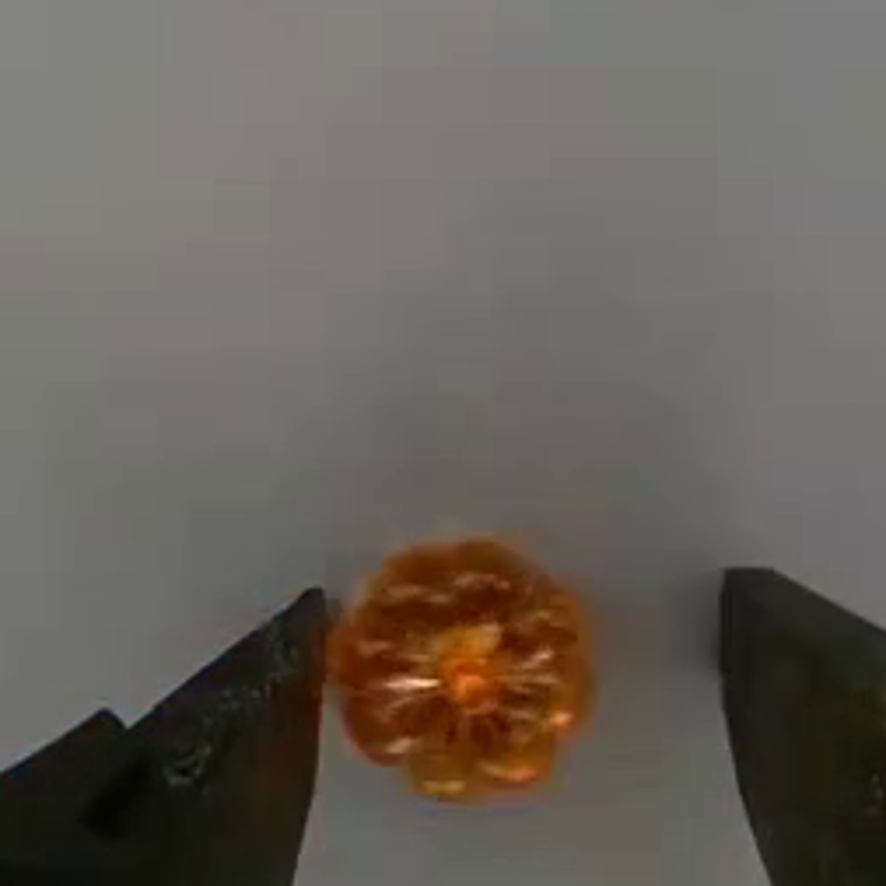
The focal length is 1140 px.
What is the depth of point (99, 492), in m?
0.108
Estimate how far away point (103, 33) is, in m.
0.107
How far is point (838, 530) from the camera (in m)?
0.111
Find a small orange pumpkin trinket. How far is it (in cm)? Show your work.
Location: (457, 642)
Edge pixels: (360, 596), (562, 736)
Size in pixels = √((562 − 360)² + (736 − 596)²) = 246 px
Actual size ≈ 2.3 cm
Depth = focal length × actual size / size in pixels = 1140 × 2.3 / 246 = 10.7 cm
